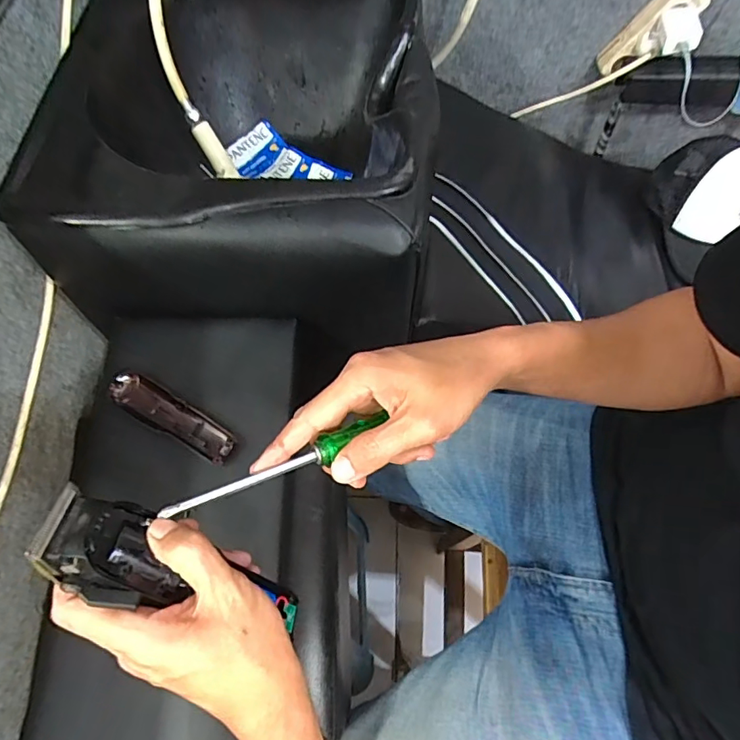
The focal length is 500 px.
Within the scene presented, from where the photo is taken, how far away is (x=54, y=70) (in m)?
0.586

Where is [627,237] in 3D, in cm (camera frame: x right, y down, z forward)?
(41.4, -20.8, 83.1)

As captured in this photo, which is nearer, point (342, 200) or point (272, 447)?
point (272, 447)

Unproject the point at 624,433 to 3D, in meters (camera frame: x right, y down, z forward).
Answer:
(0.254, 0.065, 0.504)

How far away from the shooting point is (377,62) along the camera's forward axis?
2.361 ft

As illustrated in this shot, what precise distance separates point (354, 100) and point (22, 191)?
46.6 centimetres

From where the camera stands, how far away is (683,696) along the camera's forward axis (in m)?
0.391

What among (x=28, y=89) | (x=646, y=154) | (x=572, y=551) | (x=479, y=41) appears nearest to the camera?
(x=572, y=551)

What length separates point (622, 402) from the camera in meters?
0.425

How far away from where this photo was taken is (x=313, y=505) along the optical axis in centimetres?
51.7

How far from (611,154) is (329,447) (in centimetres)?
101.5

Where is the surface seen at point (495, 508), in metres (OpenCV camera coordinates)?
(0.140, 0.157, 0.556)

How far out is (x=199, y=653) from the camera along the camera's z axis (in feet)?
0.826

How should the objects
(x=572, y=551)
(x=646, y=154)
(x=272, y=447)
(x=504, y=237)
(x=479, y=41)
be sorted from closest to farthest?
(x=272, y=447) < (x=572, y=551) < (x=504, y=237) < (x=479, y=41) < (x=646, y=154)

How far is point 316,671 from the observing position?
455 millimetres

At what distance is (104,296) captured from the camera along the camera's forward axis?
0.550 m

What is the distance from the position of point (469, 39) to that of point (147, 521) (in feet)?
3.047

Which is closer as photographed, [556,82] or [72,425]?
[72,425]

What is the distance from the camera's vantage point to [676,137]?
1014 mm

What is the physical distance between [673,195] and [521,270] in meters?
0.335

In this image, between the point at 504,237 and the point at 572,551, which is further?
the point at 504,237

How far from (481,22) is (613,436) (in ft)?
2.393

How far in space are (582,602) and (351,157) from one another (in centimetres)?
62.3
